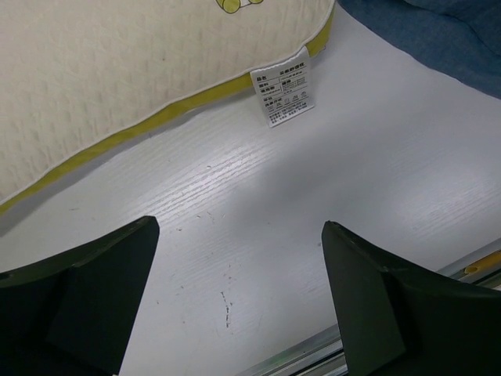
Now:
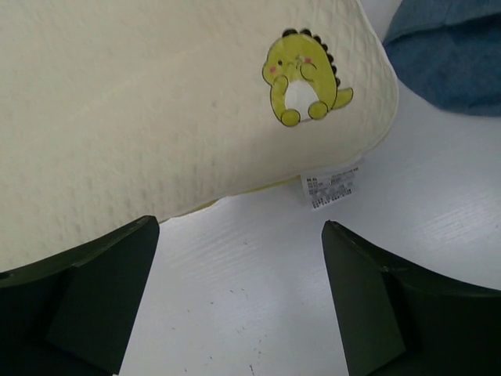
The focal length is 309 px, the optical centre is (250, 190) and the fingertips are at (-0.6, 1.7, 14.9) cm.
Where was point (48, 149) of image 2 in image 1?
[3, 55]
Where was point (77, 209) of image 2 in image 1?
[34, 114]
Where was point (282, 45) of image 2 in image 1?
out of view
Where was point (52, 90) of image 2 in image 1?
out of view
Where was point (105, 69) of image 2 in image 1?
out of view
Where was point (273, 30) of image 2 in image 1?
out of view
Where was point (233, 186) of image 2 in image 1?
[186, 86]
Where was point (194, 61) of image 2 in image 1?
out of view
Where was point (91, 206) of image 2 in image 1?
[48, 111]
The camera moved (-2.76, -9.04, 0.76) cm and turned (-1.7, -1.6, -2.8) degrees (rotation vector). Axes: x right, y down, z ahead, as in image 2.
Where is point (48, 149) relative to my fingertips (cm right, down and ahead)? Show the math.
Same point in image 1: (3, 55)
Lens distortion: small
Without the rotation = (3, 55) rotated by (1.7, 1.6, 2.8) degrees = (21, 35)
Shift in y = 35 - 149 = -114 px
Pixels from centre = 35 - 190 = -155 px
Depth = (focal length * move down - pixels from centre * move ahead) / shift = (309 * (-9.04) - (-155) * 0.76) / (-114) = (-2793.36 - (-117.8)) / (-114) = -2675.56 / (-114) = 23.5 cm
Right of the camera ≈ -15.7 cm
Down from the camera ≈ -3.2 cm
Offset = (right, down, depth) - fingertips = (-15.7, -3.2, 23.5) - (-0.6, 1.7, 14.9) = (-15.1, -4.9, 8.6) cm
Between the fingers? no
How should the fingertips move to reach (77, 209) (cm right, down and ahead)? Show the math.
Same point in image 1: (34, 114)
Lens distortion: small
Without the rotation = (34, 114) rotated by (1.7, 1.6, 2.8) degrees = (49, 96)
Shift in y = 96 - 209 = -113 px
Pixels from centre = 96 - 190 = -94 px
Depth = (focal length * move down - pixels from centre * move ahead) / shift = (309 * (-9.04) - (-94) * 0.76) / (-113) = (-2793.36 - (-71.44)) / (-113) = -2721.92 / (-113) = 24.1 cm
Right of the camera ≈ -13.7 cm
Down from the camera ≈ 1.5 cm
Offset = (right, down, depth) - fingertips = (-13.7, 1.5, 24.1) - (-0.6, 1.7, 14.9) = (-13.1, -0.2, 9.2) cm
Between the fingers? no
